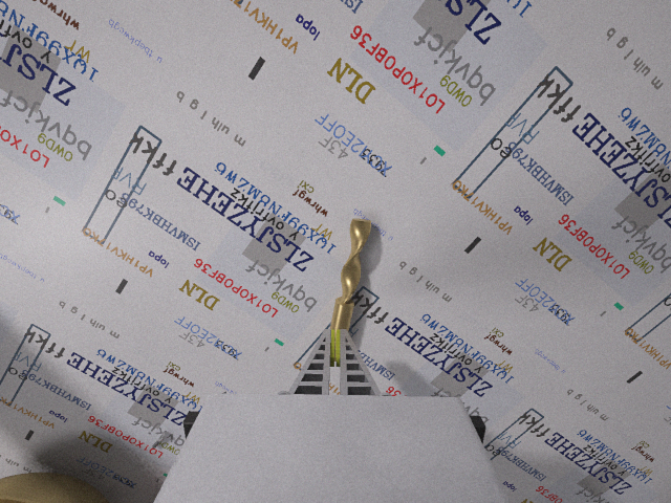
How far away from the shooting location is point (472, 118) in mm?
186

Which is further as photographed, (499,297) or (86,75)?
(499,297)

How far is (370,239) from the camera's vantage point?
209 mm

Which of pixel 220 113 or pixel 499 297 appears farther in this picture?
pixel 499 297

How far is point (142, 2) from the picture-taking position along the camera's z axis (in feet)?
0.559

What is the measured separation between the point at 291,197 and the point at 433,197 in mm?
84

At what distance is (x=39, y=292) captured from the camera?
22.3 centimetres

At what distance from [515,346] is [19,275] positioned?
1.088ft

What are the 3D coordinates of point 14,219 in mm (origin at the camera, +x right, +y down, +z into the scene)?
(-196, -20, 207)

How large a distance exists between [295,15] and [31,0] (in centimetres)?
13.2

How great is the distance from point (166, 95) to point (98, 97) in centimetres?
3.7

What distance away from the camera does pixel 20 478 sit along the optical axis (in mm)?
242

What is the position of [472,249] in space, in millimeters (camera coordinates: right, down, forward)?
(85, -1, 211)

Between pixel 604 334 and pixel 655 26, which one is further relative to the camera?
pixel 604 334

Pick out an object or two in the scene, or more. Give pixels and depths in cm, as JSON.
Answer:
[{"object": "bolt", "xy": [160, 439], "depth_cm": 25.8}]

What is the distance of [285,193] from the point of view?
0.657ft

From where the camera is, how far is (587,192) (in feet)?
0.651

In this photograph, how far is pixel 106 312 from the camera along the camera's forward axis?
0.746 feet
